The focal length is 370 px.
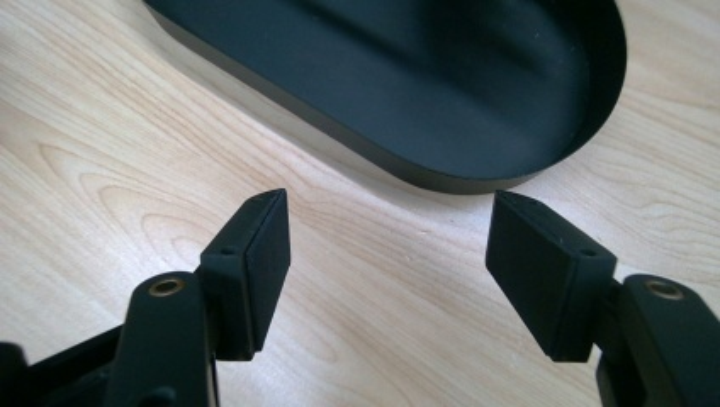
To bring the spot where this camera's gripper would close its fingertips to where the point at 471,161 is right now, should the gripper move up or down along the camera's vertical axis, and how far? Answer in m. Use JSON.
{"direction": "up", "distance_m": 0.029}

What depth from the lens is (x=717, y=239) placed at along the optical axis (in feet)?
0.63

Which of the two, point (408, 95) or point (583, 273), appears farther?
point (408, 95)

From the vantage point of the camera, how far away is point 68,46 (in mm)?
219

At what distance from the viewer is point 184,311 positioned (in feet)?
0.20

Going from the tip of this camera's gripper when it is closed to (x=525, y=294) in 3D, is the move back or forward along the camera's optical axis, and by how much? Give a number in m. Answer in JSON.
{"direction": "back", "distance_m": 0.026}

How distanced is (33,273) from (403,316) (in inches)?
7.50

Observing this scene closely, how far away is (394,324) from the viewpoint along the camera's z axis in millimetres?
182

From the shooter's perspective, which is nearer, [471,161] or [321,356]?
[321,356]

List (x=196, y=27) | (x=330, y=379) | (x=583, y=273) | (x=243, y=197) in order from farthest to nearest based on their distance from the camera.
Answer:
(x=196, y=27) > (x=243, y=197) > (x=330, y=379) > (x=583, y=273)

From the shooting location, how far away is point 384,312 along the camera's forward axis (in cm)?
18.3

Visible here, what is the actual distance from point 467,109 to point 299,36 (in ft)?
0.35

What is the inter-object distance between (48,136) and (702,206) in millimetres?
360

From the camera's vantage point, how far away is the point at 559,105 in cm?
20.7

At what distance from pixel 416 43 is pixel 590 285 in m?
0.18

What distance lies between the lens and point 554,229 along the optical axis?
82 millimetres

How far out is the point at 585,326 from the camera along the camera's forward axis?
7.5 cm

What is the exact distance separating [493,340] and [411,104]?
5.15 inches

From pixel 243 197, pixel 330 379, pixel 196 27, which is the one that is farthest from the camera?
pixel 196 27

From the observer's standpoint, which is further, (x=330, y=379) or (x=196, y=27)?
(x=196, y=27)

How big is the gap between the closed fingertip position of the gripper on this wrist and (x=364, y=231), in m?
0.08

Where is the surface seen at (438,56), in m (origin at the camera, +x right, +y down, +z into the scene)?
(0.046, -0.085, 0.214)

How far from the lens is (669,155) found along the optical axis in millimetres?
202

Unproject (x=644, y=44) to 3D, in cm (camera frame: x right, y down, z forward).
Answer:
(17.0, -9.5, 21.9)

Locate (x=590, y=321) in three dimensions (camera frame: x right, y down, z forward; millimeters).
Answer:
(47, 24, 74)

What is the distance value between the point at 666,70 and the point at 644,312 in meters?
0.22

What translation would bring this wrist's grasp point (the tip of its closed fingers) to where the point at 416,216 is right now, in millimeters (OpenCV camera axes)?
(21, 0, 82)
